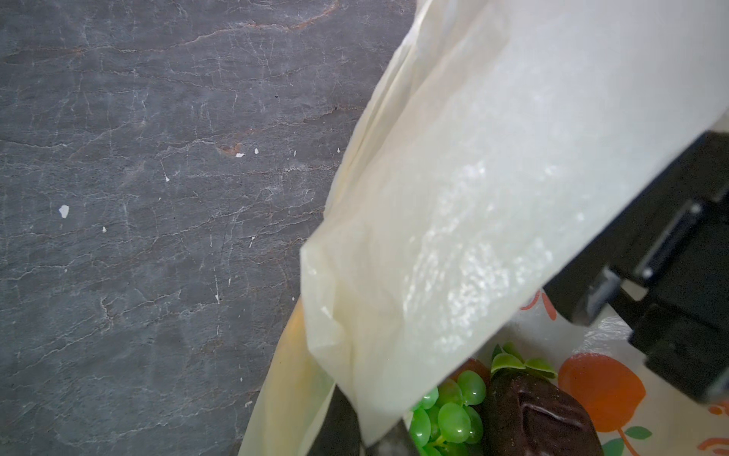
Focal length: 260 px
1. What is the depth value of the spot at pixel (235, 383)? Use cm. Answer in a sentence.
The spot at pixel (235, 383) sits about 17 cm away.
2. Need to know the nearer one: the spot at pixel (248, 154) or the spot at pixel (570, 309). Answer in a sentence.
The nearer one is the spot at pixel (570, 309).
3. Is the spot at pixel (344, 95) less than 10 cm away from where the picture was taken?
no
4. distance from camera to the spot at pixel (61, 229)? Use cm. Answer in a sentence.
The depth is 19 cm.
